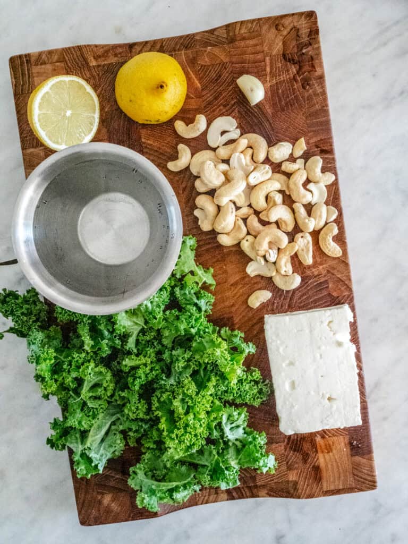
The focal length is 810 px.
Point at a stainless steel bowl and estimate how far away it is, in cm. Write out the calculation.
Position in the image: (96, 229)
Endpoints: (78, 145), (115, 312)
Span in the image = sqrt((115 - 78)^2 + (312 - 145)^2) = 171 px
Real span: about 13.1 cm
Distance = focal length * real span / span in the image = 810 * 13.1 / 171 = 62.1 cm
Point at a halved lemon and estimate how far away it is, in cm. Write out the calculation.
Position in the image: (64, 111)
Endpoints: (56, 150), (70, 75)
Span in the image = sqrt((70 - 56)^2 + (150 - 75)^2) = 76 px
Real span: about 6.2 cm
Distance = focal length * real span / span in the image = 810 * 6.2 / 76 = 66.1 cm
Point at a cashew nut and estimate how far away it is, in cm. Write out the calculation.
Position in the image: (230, 187)
Endpoints: (218, 204), (243, 172)
Span in the image = sqrt((243 - 218)^2 + (204 - 172)^2) = 41 px
Real span: about 3.4 cm
Distance = focal length * real span / span in the image = 810 * 3.4 / 41 = 67.2 cm
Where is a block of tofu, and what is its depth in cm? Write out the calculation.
Position in the image: (314, 369)
Endpoints: (306, 312), (321, 428)
Span in the image = sqrt((321 - 306)^2 + (428 - 312)^2) = 117 px
Real span: about 9.8 cm
Distance = focal length * real span / span in the image = 810 * 9.8 / 117 = 67.8 cm
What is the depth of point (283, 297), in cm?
68.5
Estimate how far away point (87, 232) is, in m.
0.627
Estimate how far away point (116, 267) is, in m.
0.623
